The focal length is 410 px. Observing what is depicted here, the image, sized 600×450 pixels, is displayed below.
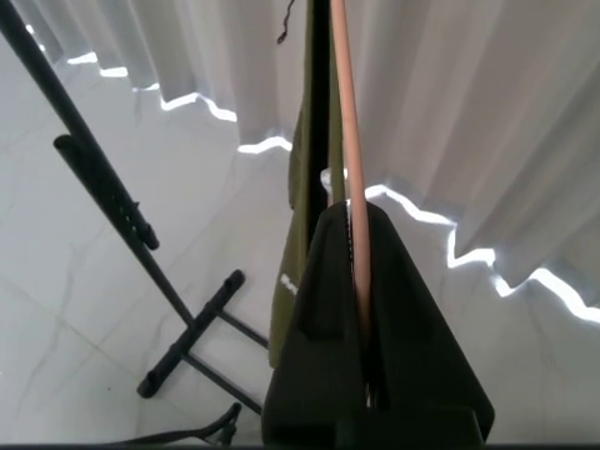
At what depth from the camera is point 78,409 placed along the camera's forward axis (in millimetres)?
975

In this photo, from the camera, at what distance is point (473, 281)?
46.84 inches

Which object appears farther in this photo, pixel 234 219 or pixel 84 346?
pixel 234 219

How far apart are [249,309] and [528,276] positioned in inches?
31.61

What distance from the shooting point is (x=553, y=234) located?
3.174 feet

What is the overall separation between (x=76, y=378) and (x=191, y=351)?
0.283m

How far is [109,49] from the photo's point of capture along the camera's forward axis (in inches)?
59.71

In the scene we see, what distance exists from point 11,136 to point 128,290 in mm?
753

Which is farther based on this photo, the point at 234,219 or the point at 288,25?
the point at 234,219

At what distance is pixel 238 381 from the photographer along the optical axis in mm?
1023

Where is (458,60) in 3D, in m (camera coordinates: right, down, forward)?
(0.329, -0.343, 0.823)

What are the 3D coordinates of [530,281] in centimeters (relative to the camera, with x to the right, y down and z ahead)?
(67.5, 16.7, 114.7)

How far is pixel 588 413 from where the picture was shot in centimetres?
98.9

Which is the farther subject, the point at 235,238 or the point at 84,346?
the point at 235,238

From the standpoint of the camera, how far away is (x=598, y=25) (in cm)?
61.2

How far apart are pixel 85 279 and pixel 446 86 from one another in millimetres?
1071

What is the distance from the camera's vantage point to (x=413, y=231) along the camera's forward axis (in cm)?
127.9

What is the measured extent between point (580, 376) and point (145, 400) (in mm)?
1127

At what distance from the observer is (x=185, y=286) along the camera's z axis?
1175mm

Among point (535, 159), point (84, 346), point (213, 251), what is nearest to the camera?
point (535, 159)

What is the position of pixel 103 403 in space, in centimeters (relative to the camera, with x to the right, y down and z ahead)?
(-47.7, 43.2, 98.4)

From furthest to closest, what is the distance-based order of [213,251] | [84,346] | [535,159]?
[213,251]
[84,346]
[535,159]

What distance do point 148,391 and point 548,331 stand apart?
1074mm
